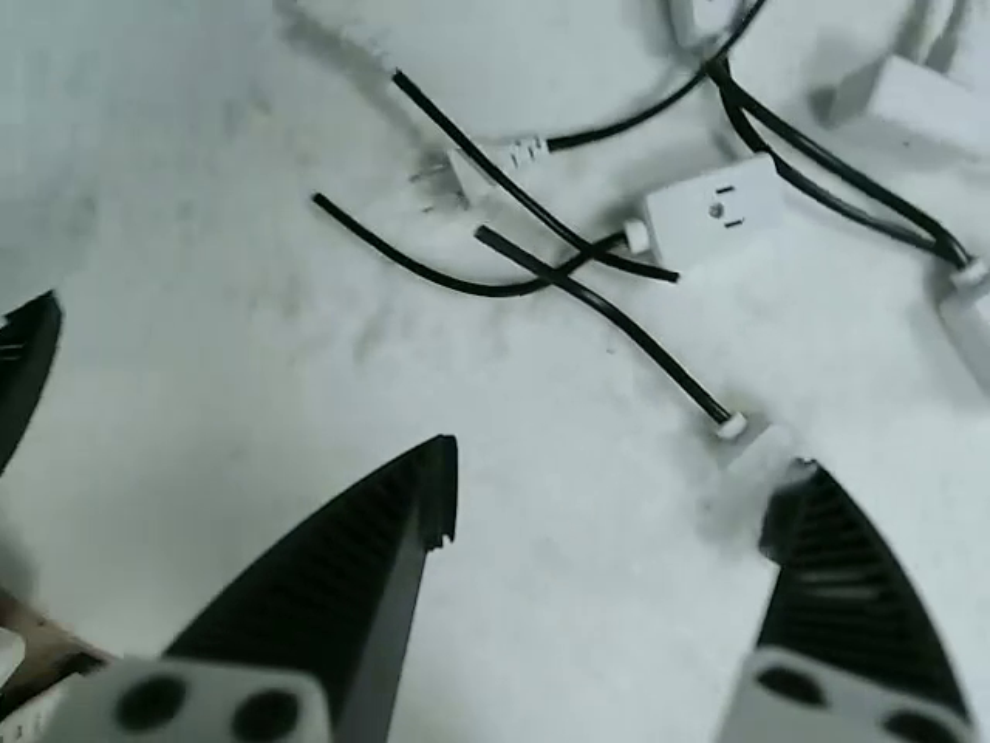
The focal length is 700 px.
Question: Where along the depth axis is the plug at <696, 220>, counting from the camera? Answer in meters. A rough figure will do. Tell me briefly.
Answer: The plug at <696, 220> appears at a camera distance of 0.25 meters.

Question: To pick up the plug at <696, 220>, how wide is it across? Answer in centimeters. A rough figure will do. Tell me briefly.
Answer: Edge to edge, the plug at <696, 220> spans 3 centimeters.

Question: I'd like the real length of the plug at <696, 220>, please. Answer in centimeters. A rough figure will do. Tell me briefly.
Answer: Taking its longest dimension, the plug at <696, 220> measures about 6 centimeters.

